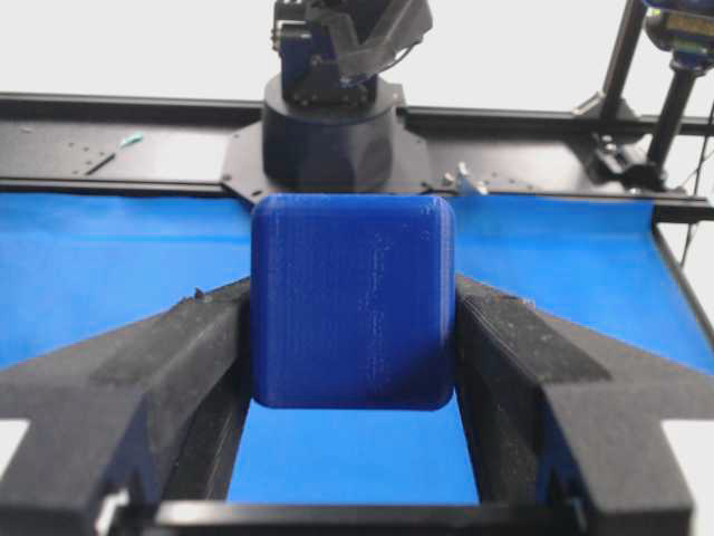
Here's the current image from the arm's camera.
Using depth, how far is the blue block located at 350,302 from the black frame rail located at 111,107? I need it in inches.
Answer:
about 28.2 in
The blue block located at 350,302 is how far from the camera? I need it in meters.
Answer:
about 0.135 m
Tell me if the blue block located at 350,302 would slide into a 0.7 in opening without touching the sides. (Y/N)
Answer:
N
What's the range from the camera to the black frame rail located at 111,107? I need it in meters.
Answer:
about 0.780 m
